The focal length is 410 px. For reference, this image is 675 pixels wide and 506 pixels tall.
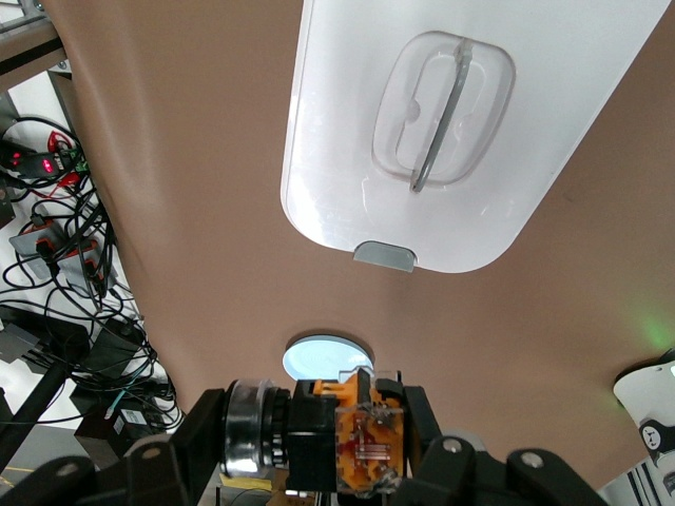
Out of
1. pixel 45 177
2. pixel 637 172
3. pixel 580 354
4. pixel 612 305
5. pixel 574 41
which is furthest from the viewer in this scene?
pixel 580 354

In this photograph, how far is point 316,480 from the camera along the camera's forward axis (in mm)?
141

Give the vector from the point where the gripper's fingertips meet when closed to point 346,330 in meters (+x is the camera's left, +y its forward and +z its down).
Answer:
(-0.023, 0.609, 0.084)

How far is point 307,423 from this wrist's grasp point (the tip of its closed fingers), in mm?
25

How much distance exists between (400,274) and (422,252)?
9.70 inches

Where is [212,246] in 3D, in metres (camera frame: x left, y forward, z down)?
(0.206, 0.658, -0.014)

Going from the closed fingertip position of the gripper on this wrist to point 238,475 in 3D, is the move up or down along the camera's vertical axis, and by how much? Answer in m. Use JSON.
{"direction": "down", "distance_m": 0.019}

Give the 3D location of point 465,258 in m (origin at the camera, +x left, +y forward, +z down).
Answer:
(-0.128, 0.417, 0.004)

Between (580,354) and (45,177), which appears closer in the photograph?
(45,177)

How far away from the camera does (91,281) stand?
0.695 meters

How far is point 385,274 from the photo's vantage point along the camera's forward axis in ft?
2.178

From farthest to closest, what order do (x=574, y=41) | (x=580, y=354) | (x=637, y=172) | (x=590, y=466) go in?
(x=590, y=466)
(x=580, y=354)
(x=637, y=172)
(x=574, y=41)

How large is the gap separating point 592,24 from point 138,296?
2.537 ft

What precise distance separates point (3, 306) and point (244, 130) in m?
0.697

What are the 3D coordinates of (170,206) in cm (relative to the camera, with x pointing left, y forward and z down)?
(25.4, 61.0, -7.3)

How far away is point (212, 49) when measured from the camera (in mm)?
454

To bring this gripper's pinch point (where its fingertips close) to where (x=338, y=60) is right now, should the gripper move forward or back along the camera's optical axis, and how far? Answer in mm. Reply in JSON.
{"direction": "forward", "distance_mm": 140}

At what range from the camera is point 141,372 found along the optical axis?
94.7 centimetres

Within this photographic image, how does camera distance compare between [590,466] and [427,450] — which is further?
[590,466]

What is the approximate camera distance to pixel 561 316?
2.257 feet

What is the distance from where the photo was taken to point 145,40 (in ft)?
1.486

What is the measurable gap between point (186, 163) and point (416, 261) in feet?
1.132

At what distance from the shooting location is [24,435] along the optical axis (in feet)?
2.607

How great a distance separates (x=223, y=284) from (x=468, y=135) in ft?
1.697

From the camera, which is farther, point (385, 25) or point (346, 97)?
point (346, 97)

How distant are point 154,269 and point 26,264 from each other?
23.2 centimetres

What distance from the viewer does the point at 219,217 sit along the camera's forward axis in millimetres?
616
